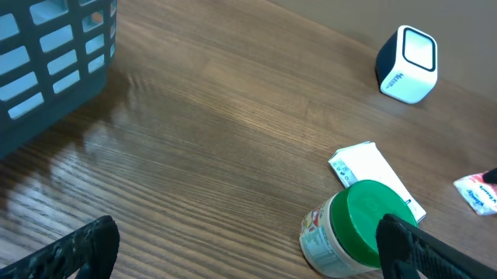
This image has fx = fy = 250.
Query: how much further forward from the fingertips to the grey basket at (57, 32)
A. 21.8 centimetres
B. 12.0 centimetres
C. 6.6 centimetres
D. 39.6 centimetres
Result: B.
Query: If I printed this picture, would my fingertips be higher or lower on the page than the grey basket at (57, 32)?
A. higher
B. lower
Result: B.
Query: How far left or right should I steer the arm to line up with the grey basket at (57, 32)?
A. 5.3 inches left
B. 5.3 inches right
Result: A.
